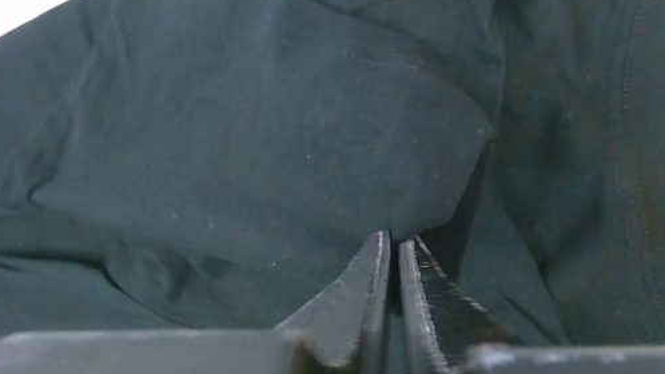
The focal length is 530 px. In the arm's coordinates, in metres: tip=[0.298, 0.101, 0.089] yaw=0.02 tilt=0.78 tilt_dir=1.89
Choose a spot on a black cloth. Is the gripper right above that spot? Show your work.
Black cloth: at (188, 140)
Spot straight below the gripper: (420, 224)
Gap right in the picture ≈ -0.100 m
Gap up in the picture ≈ 0.025 m
Picture right, in the arm's axes = (cos(yaw), sin(yaw)) = (cos(0.02), sin(0.02)) = (1.000, 0.020)
Picture up, in the arm's axes = (-sin(yaw), cos(yaw)) = (-0.020, 1.000)
Move = gap right · picture right + gap up · picture up = -0.100 · (1.000, 0.020) + 0.025 · (-0.020, 1.000) = (-0.101, 0.023) m
Goal = tip + move = (0.298, 0.101) + (-0.101, 0.023) = (0.197, 0.124) m
Distance to move = √((-0.101)² + 0.023²) = 0.104 m
Lined up (within 0.02 m)? 0.104 ≥ 0.02, so no
